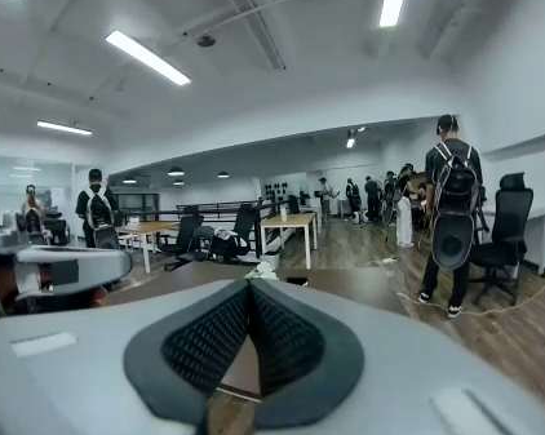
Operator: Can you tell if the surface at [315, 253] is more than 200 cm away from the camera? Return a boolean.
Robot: True
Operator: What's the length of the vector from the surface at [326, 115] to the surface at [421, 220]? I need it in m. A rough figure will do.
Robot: ~3.62 m.
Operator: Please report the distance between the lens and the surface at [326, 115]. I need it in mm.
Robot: ~2999 mm.
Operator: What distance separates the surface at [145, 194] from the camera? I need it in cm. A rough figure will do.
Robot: ~562 cm.
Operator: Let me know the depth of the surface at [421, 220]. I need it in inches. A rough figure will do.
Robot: ~173 in.
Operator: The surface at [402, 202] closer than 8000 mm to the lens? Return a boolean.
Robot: True
